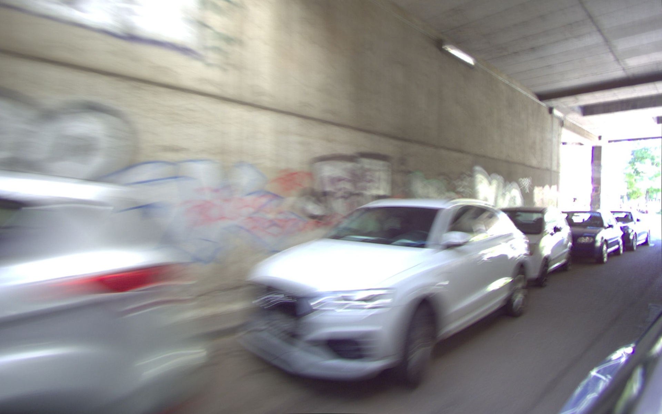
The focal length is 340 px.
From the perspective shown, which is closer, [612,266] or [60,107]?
[60,107]

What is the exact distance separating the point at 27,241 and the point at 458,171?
8.41 metres

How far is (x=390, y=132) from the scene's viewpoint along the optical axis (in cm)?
664

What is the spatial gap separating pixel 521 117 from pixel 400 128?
6.44 meters

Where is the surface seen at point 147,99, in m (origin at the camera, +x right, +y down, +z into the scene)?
(-2.02, -1.13, 3.86)

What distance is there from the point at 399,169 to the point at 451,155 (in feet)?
6.72

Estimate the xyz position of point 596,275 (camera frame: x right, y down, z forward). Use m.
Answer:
(5.85, 1.51, 7.42)

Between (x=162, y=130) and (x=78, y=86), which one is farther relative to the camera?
(x=162, y=130)

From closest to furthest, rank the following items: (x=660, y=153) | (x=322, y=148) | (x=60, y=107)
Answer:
(x=60, y=107) < (x=322, y=148) < (x=660, y=153)

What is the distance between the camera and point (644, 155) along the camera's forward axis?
179 ft

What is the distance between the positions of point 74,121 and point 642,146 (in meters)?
77.4

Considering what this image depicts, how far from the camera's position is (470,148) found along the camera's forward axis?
883 cm

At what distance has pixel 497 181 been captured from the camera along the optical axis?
392 inches

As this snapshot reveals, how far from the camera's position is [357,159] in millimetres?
6061

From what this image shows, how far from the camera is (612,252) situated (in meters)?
11.3

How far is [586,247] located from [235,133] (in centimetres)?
948

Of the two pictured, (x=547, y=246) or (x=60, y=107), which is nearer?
(x=60, y=107)

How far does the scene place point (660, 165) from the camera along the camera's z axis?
5206cm

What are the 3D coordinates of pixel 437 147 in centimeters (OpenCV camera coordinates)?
(254, -121, 782)

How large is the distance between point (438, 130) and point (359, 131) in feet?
8.65

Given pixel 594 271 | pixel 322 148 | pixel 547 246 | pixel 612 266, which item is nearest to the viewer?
pixel 322 148

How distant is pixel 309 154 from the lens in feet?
17.6

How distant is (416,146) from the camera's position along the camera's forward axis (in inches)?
285
